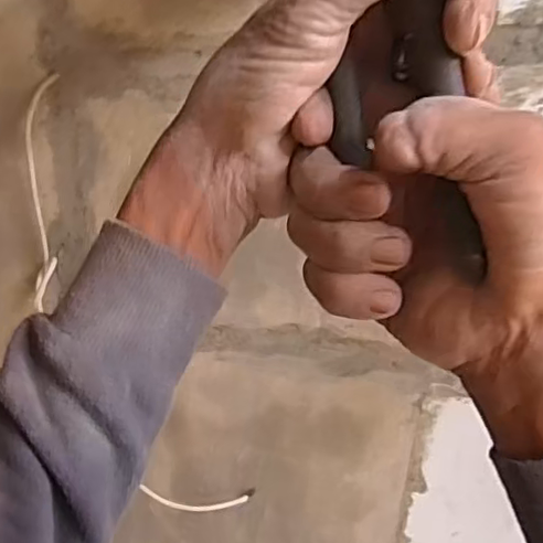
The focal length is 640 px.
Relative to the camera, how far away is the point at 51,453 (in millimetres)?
236

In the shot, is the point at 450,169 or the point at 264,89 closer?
the point at 450,169

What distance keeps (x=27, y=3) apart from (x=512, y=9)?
0.657 m

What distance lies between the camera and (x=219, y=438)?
3.659ft

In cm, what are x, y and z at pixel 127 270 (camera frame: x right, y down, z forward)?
(-6.1, 0.0, 26.7)

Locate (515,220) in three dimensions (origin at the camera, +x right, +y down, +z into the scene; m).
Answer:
(0.077, -0.014, 0.234)

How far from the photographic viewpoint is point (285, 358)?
104.4cm

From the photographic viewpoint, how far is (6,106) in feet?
3.353

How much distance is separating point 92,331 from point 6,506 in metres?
0.079

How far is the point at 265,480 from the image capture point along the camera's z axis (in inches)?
44.41

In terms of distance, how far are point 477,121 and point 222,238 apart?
10.5cm

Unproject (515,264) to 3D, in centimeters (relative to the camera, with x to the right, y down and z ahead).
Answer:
(8.0, 0.0, 23.8)

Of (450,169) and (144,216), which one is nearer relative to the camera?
(450,169)

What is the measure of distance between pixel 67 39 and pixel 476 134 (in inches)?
35.39

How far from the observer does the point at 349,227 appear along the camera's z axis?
25.9 cm

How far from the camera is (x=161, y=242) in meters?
0.275

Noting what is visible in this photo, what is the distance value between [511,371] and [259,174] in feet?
0.404

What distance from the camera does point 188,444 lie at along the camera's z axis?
3.704 feet

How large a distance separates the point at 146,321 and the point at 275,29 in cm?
12.0

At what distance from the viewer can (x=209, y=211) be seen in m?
0.277
